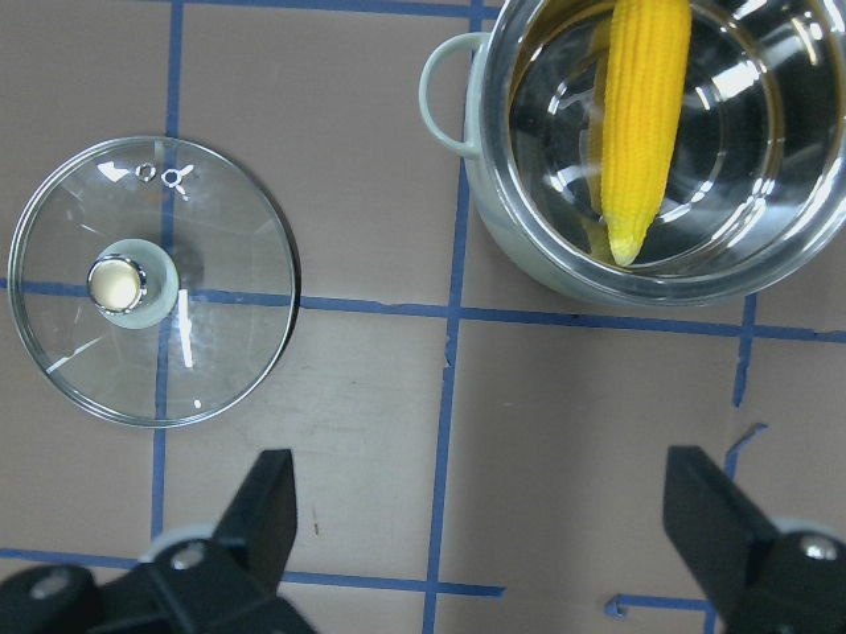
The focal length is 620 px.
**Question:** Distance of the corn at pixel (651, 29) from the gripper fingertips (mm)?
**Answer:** 348

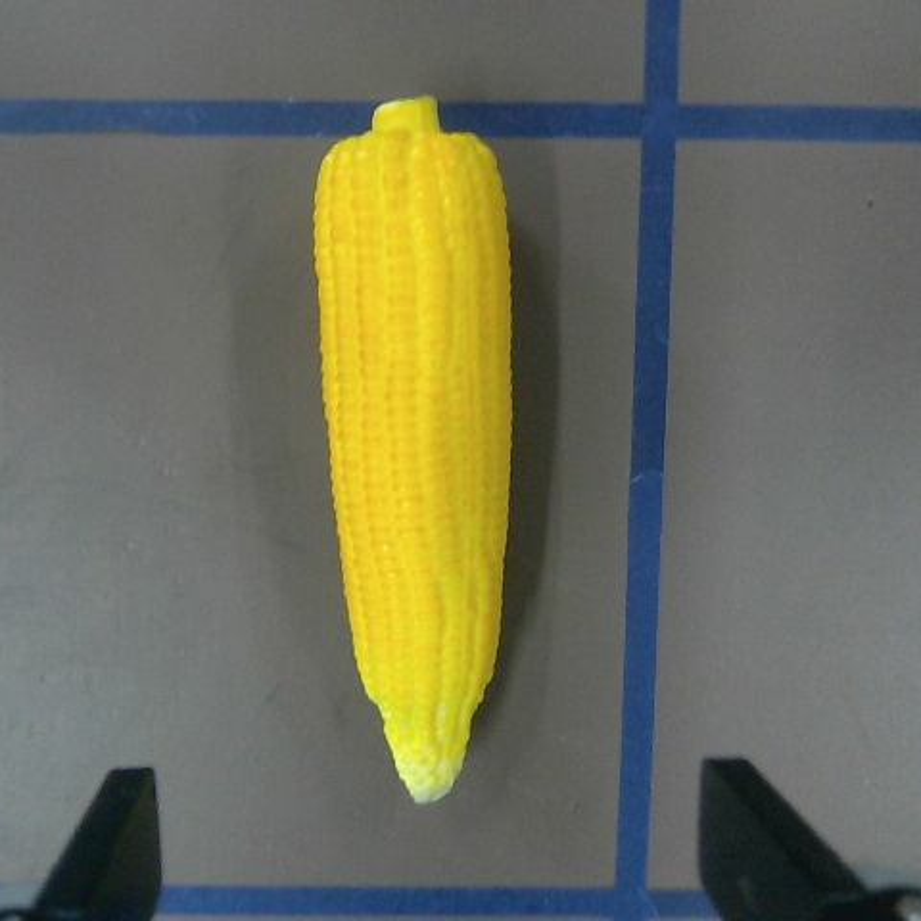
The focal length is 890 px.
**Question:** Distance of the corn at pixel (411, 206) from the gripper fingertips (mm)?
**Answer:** 130

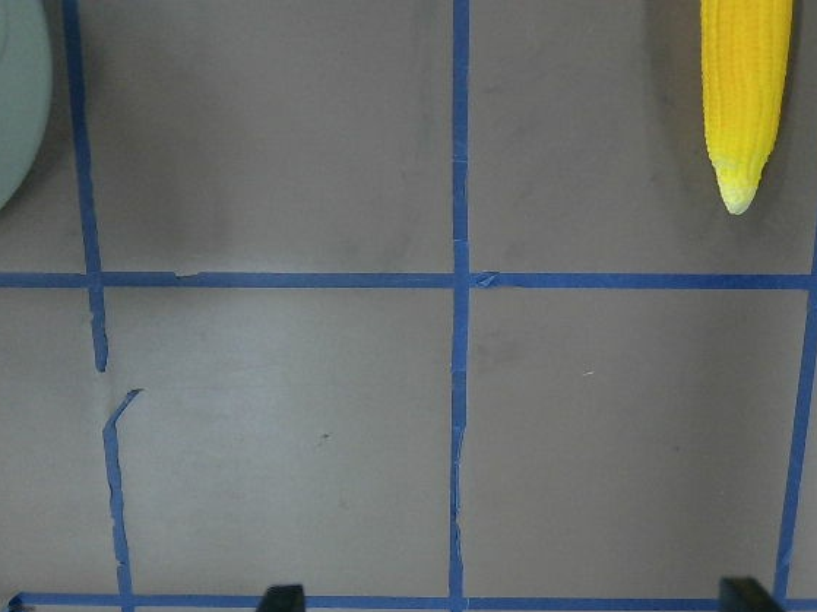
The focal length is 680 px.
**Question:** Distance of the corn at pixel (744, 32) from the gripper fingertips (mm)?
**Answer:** 354

